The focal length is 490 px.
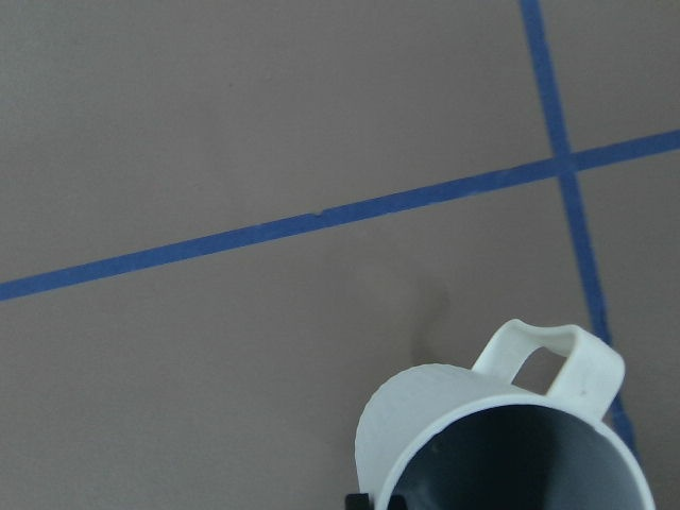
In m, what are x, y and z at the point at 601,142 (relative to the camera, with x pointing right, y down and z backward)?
(0.137, -0.060, -0.258)

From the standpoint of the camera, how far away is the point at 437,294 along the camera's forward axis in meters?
0.268

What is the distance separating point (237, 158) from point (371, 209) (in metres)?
0.078

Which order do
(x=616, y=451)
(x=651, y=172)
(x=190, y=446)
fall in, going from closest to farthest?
(x=616, y=451) < (x=651, y=172) < (x=190, y=446)

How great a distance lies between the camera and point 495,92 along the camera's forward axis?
0.854ft

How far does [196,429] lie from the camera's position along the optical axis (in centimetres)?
27.9

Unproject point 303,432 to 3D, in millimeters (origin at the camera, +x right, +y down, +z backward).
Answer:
(-21, 98, -276)

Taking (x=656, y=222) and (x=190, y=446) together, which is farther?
(x=190, y=446)

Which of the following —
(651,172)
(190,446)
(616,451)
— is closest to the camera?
(616,451)

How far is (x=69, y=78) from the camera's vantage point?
0.274m

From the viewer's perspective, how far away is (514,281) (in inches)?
10.43

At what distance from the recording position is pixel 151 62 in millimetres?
271

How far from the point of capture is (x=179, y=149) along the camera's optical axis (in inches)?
10.72

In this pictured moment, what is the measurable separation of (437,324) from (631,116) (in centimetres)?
14.9

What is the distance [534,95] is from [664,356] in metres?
0.155

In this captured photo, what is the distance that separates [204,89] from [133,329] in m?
0.139

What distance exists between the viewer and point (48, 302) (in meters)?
0.281

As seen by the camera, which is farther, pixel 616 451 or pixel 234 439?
pixel 234 439

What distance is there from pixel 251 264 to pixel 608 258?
19.1 cm

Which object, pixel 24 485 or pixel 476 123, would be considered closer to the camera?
pixel 476 123

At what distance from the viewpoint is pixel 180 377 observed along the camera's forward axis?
0.914 ft

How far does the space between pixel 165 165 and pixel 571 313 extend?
235 millimetres

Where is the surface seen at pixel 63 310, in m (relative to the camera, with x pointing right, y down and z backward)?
(-0.158, 0.030, -0.281)
